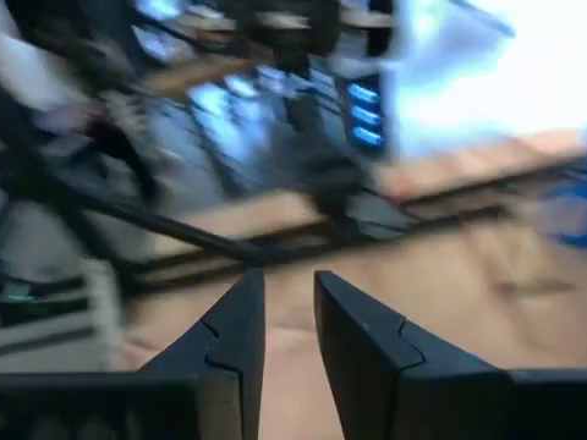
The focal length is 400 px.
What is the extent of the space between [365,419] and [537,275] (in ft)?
1.77

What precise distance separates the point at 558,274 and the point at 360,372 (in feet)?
1.79

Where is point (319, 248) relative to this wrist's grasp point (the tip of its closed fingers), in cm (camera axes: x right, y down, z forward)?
(3.8, 2.6, 52.1)

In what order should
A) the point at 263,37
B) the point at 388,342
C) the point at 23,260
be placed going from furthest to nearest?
the point at 23,260 > the point at 263,37 > the point at 388,342

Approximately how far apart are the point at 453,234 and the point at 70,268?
66.2 centimetres

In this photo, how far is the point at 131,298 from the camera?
64.6 centimetres

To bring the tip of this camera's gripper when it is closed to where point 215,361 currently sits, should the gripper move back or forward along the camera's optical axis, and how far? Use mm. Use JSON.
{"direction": "back", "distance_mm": 51}

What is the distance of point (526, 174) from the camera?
0.64m

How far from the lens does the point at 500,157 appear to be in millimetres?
688

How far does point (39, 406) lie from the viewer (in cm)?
3.3

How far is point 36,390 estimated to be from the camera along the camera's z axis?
3.3 centimetres

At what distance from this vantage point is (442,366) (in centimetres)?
6.3

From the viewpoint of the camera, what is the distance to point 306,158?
53.0 cm

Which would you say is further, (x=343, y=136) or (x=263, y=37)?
(x=343, y=136)

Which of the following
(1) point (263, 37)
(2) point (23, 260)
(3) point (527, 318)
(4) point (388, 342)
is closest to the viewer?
(4) point (388, 342)

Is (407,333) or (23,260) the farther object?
(23,260)

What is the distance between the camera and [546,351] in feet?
1.49

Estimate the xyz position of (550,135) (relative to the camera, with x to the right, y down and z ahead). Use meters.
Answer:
(0.433, -0.144, 0.701)

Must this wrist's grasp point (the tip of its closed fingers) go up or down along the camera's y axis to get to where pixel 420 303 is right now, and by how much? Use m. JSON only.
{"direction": "down", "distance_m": 0.091}

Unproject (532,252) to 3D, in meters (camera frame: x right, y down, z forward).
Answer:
(0.317, 0.043, 0.552)

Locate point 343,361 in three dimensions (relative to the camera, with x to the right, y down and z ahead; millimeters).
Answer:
(10, 30, 86)

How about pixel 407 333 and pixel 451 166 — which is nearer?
pixel 407 333

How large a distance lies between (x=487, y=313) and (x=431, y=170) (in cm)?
28.3

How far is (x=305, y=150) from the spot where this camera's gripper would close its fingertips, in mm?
436

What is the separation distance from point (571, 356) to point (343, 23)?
1.372ft

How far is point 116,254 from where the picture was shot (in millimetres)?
590

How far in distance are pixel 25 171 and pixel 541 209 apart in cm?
70.1
